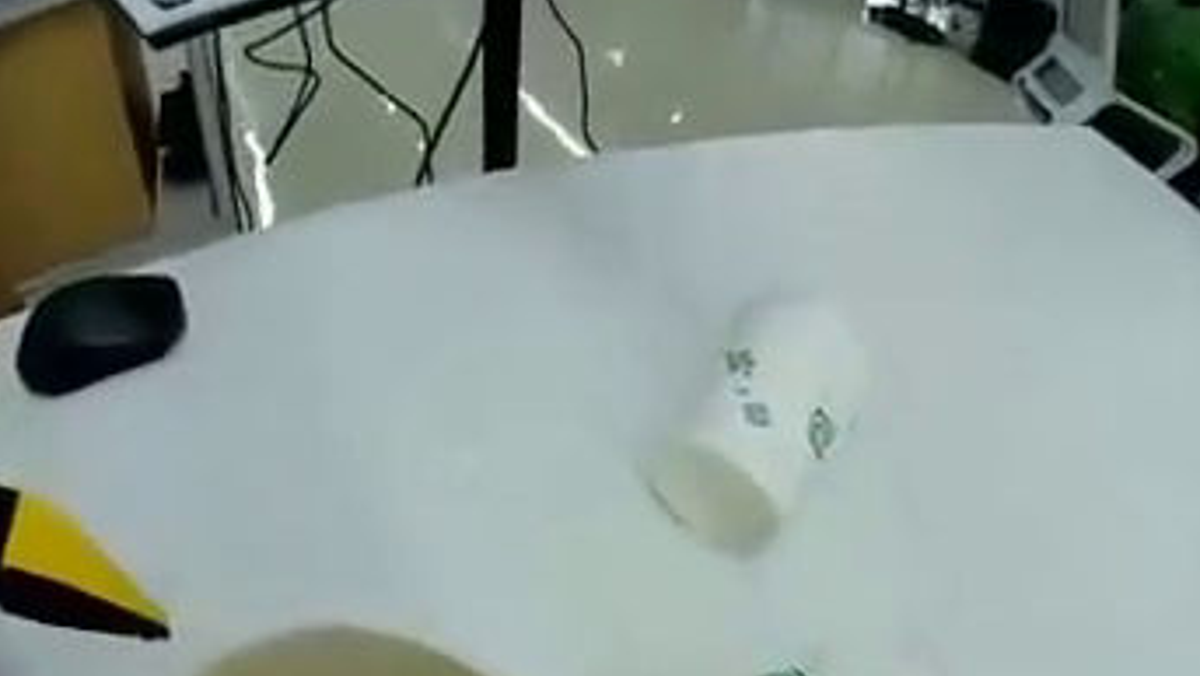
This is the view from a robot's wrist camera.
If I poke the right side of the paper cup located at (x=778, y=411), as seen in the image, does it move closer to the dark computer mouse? Yes
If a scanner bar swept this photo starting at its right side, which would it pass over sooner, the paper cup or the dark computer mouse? The paper cup
